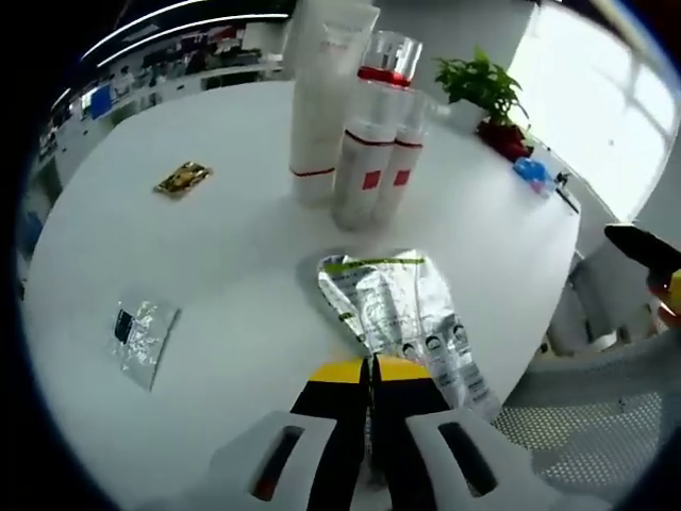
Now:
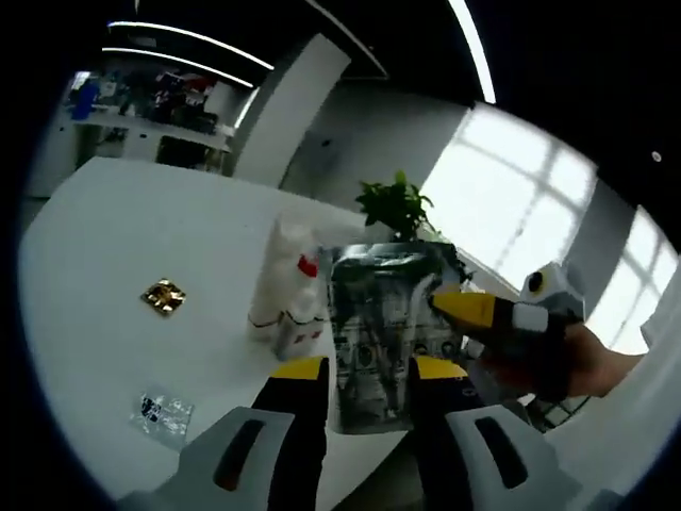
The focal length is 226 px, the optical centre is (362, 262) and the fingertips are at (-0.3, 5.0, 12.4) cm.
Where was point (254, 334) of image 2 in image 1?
[305, 196]
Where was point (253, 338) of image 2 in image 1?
[304, 201]
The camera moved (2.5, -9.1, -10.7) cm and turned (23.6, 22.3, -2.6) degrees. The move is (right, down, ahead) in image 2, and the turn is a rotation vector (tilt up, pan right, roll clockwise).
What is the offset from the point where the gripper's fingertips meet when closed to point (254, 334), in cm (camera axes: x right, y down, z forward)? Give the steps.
Same point in image 1: (305, 196)
Lens distortion: too large to triangulate
Depth by eye: about 27.8 cm
Right of the camera: about -15.0 cm
Down from the camera: about 10.1 cm
Offset = (right, down, depth) - fingertips = (-15.0, 10.1, 27.8) - (-0.3, 5.0, 12.4) = (-14.7, 5.1, 15.4) cm
Would the fingertips close on that exact spot? no
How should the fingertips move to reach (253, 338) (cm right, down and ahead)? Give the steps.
Same point in image 1: (304, 201)
Lens distortion: too large to triangulate
Depth by eye: about 28.0 cm
Right of the camera: about -15.3 cm
Down from the camera: about 10.7 cm
Offset = (right, down, depth) - fingertips = (-15.3, 10.7, 28.0) - (-0.3, 5.0, 12.4) = (-15.0, 5.7, 15.6) cm
Would the fingertips close on that exact spot? no
